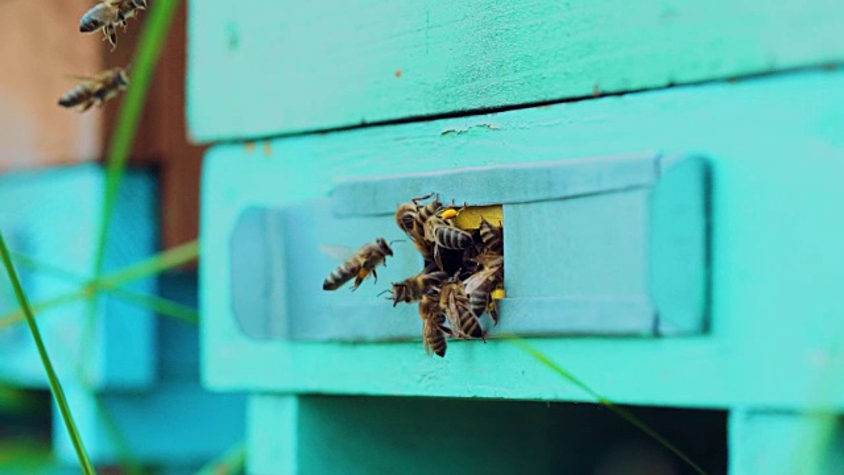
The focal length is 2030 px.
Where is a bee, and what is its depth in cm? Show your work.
Location: (95, 89)
Opposite edges: (60, 104), (127, 75)
Size in pixels = √((127 - 60)² + (104 - 75)²) = 73 px
Real size ≈ 1.4 cm
Depth = focal length × real size / size in pixels = 2030 × 1.4 / 73 = 38.9 cm
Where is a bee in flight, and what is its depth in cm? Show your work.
Location: (359, 265)
Opposite edges: (323, 289), (389, 246)
Size in pixels = √((389 - 323)² + (289 - 246)²) = 79 px
Real size ≈ 1.3 cm
Depth = focal length × real size / size in pixels = 2030 × 1.3 / 79 = 33.4 cm
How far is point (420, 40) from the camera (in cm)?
33.9
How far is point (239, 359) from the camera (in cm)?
37.7
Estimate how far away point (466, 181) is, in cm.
32.7
